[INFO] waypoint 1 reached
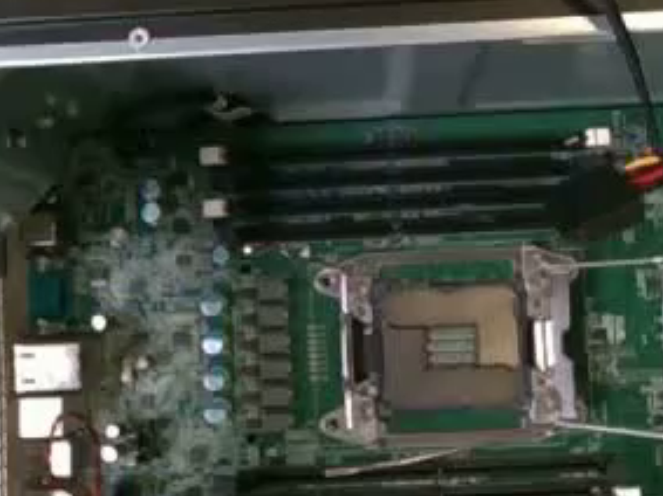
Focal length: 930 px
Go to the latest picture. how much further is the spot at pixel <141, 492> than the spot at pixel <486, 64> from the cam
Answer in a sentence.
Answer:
Relative to the camera, the spot at pixel <141, 492> is deeper than the spot at pixel <486, 64> by 8 cm.
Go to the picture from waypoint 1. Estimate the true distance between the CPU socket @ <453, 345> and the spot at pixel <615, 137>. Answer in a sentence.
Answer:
From the CPU socket @ <453, 345> to the spot at pixel <615, 137> it is 10 cm.
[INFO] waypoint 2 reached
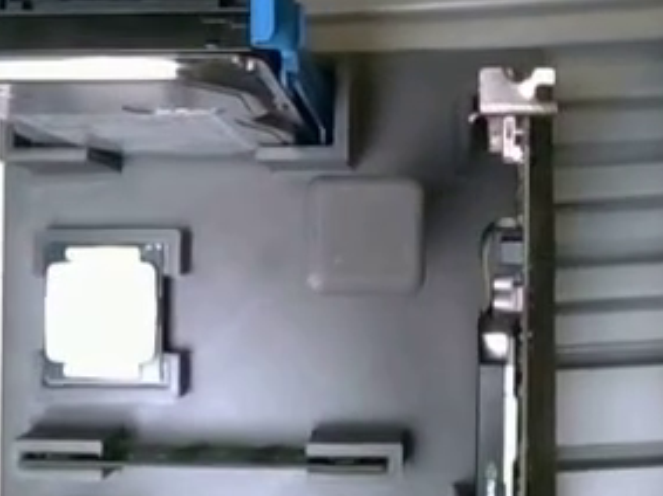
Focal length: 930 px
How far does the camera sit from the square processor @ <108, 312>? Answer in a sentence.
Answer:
The distance between the lens and the square processor @ <108, 312> is 35 cm.
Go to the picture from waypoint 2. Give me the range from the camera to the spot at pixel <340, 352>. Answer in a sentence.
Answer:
Seen from the camera, the spot at pixel <340, 352> lies at a depth of 36 cm.
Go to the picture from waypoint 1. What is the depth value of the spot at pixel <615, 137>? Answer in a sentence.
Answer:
Relative to the camera, the spot at pixel <615, 137> sits at a depth of 36 cm.
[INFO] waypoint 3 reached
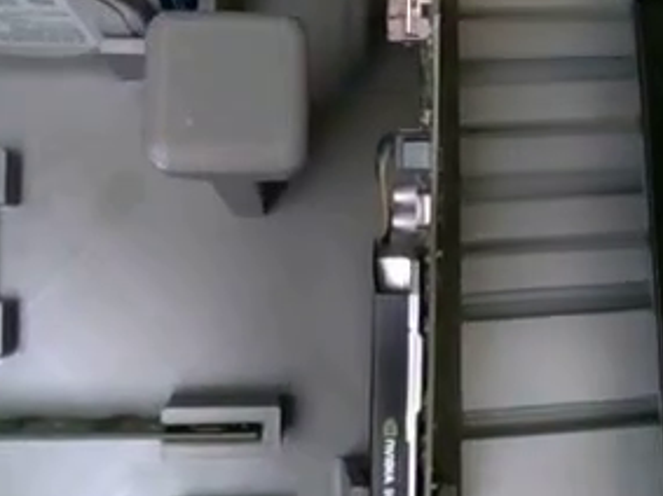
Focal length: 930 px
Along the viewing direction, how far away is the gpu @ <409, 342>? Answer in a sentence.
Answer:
The distance from the camera to the gpu @ <409, 342> comes out to 22 cm.
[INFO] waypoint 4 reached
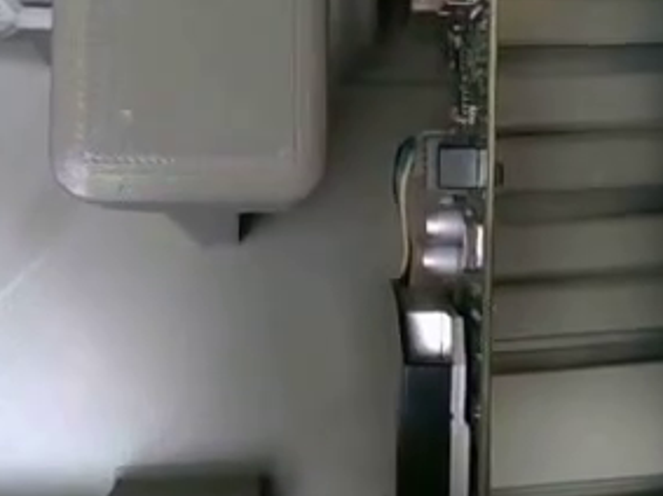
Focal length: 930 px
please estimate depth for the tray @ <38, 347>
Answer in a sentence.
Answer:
The scene depth at the tray @ <38, 347> is 23 cm.
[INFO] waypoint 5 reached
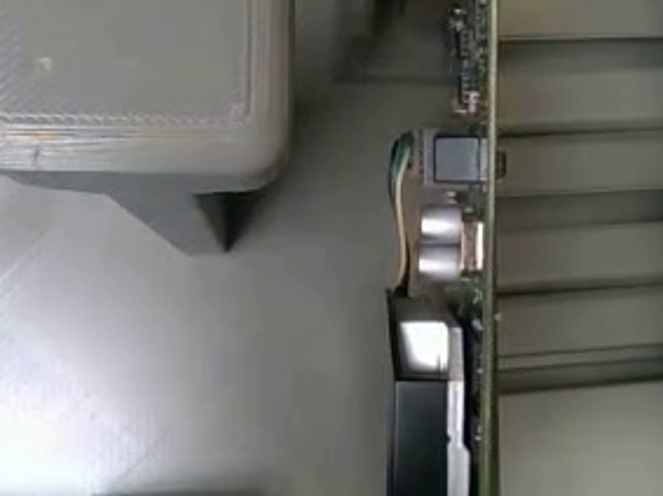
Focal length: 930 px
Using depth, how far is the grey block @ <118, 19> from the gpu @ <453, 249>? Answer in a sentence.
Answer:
From the grey block @ <118, 19> to the gpu @ <453, 249> it is 8 cm.
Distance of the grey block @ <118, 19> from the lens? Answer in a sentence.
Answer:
The distance from the camera to the grey block @ <118, 19> is 8 cm.
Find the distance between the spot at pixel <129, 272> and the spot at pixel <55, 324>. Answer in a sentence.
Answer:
The spot at pixel <55, 324> lies at a distance from the spot at pixel <129, 272> of about 2 cm.
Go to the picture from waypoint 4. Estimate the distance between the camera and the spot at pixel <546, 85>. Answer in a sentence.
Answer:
The range from the camera to the spot at pixel <546, 85> is 25 cm.
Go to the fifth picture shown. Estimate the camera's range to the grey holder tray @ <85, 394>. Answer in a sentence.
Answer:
Measured from the camera, the grey holder tray @ <85, 394> is 21 cm away.
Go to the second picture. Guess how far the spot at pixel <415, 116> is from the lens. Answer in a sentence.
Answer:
Looking through the camera, the spot at pixel <415, 116> is about 36 cm away.
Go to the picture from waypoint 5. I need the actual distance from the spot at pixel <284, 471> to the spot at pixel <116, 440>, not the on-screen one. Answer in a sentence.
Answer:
Measured in 3D, the distance from the spot at pixel <284, 471> to the spot at pixel <116, 440> is 4 cm.
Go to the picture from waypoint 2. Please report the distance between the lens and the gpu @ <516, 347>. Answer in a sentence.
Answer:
Measured from the camera, the gpu @ <516, 347> is 28 cm away.
